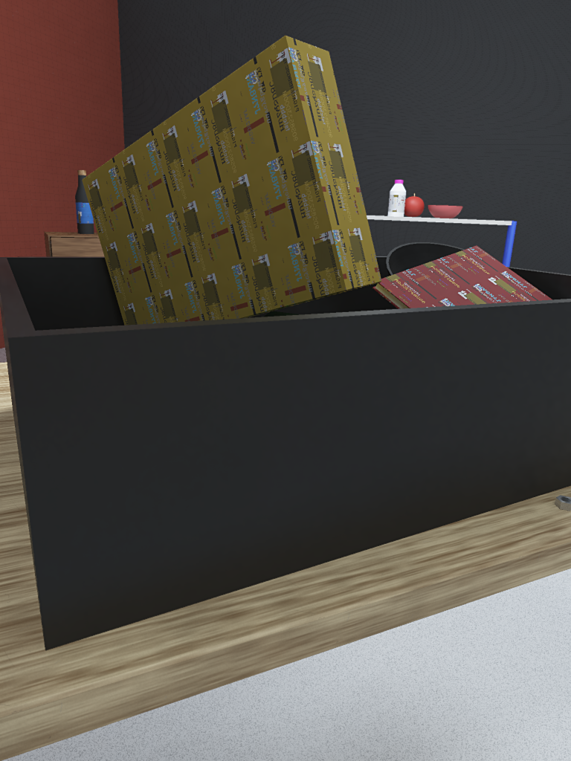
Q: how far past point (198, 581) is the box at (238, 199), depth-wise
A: It's 132 mm deeper.
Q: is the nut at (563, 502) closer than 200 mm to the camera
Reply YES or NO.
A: NO
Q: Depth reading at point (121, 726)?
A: Depth: 959 mm.
